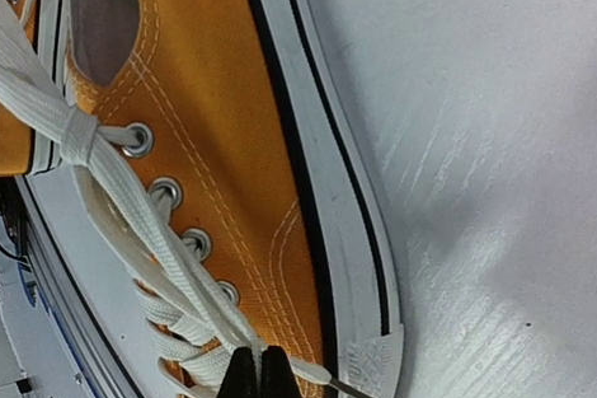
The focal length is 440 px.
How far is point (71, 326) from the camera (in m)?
0.359
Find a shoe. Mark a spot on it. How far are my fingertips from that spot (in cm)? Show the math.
Where the fingertips would meet: at (271, 359), depth ≈ 9.4 cm
Shoe: at (252, 240), depth ≈ 11.4 cm
Ahead = object depth − fingertip depth = 11.4 − 9.4 = 2.0 cm
Right of the fingertips ≈ -0.5 cm
Down from the fingertips ≈ -2.5 cm
Distance = √(ahead² + right² + down²) = √(2.0² + (-0.5)² + (-2.5)²) = 3.2 cm
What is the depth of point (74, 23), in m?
0.134
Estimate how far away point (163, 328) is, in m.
0.132
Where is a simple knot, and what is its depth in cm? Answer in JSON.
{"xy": [80, 132], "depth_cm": 11.1}
